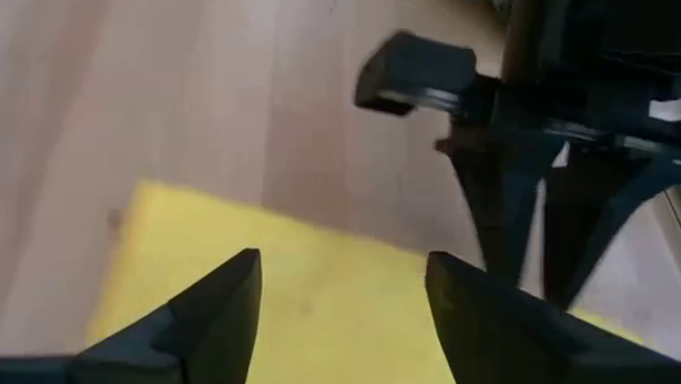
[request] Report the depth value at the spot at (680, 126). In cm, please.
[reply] 19 cm
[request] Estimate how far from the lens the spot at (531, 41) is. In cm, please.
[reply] 18 cm
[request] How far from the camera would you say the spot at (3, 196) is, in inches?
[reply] 6 in
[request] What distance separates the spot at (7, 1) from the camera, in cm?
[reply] 20 cm
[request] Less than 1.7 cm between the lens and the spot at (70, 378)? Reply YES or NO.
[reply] NO
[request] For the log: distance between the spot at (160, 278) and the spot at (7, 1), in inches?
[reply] 6 in
